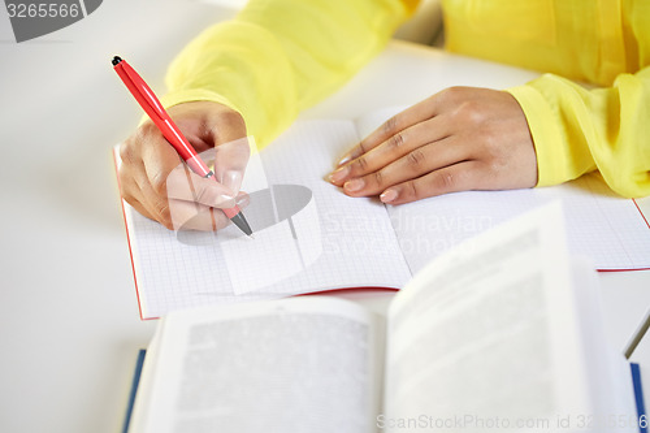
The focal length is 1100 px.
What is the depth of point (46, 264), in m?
0.634
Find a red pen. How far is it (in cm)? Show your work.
Position in the image: (170, 131)
Edges: (115, 56), (250, 234)
Apparent span = sqrt((250 - 115)^2 + (234 - 56)^2) = 223 px
Physical span ≈ 13.2 cm
Depth = focal length * physical span / apparent span = 1100 * 13.2 / 223 = 65.1 cm
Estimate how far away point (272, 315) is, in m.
0.560
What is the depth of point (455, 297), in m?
0.529
